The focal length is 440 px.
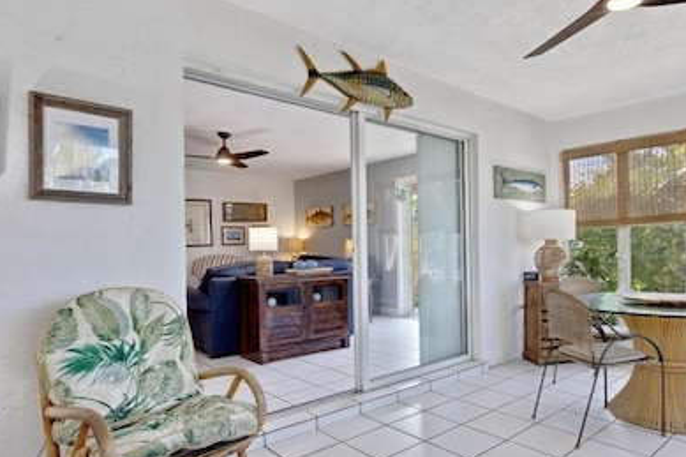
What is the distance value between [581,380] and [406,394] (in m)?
1.53

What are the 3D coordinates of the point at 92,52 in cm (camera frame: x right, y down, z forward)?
(-111, -80, 230)

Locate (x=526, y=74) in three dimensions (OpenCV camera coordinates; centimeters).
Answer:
(150, -123, 337)

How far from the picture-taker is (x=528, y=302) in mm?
3953

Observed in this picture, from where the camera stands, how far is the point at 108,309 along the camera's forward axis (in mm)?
2088

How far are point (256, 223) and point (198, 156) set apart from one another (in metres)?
1.95

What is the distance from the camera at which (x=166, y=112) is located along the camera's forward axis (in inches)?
97.1

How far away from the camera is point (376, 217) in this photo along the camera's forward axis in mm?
4783

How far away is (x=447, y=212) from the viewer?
3.91 meters

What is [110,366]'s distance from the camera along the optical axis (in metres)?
1.98

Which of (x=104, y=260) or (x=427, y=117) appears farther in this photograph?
(x=427, y=117)

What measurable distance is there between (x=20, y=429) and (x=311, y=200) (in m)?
6.39

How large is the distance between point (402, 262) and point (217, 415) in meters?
3.42

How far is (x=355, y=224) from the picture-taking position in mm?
3210

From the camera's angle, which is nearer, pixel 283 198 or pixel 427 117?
pixel 427 117

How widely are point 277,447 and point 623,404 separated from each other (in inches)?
86.7

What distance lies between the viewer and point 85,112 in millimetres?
2250

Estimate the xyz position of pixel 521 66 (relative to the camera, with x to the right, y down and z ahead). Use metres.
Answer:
(1.38, -1.23, 3.21)

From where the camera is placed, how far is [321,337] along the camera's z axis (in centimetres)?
474

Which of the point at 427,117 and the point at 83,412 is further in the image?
the point at 427,117

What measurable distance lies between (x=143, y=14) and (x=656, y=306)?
324 centimetres

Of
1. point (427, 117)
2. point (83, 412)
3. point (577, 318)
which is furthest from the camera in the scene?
point (427, 117)

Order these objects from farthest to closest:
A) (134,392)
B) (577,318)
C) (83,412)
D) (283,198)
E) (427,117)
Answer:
(283,198) > (427,117) > (577,318) > (134,392) > (83,412)
